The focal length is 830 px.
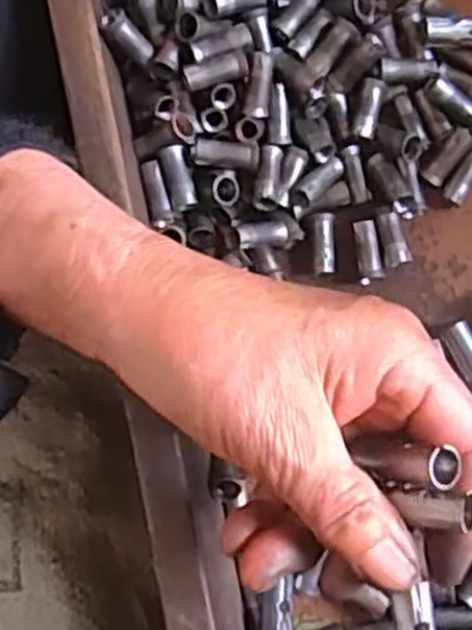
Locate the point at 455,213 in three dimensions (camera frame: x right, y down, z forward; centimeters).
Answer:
(9.1, -4.2, 33.7)

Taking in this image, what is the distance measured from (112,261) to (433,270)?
0.150m

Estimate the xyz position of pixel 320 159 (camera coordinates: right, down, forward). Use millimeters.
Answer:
(35, -64, 337)

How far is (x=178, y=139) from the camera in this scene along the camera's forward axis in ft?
1.077

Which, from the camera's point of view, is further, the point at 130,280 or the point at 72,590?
the point at 72,590

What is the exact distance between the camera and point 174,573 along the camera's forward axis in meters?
0.291

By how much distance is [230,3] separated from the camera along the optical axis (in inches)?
12.89

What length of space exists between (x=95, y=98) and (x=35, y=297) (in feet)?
0.306

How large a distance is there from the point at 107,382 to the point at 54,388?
0.92 inches

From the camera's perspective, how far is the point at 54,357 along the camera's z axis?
37.0cm

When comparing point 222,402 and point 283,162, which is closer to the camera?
point 222,402

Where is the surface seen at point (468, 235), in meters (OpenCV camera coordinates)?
(0.096, -0.033, 0.335)

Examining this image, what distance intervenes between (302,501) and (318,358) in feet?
0.131

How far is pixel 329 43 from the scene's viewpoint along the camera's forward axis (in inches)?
12.92

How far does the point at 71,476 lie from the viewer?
0.355 m

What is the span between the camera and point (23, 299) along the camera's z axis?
0.873ft

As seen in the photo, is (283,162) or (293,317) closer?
(293,317)

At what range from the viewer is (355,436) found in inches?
10.28

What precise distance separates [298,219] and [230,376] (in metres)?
0.131

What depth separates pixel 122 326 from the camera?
238 millimetres

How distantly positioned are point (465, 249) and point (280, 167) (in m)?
0.083
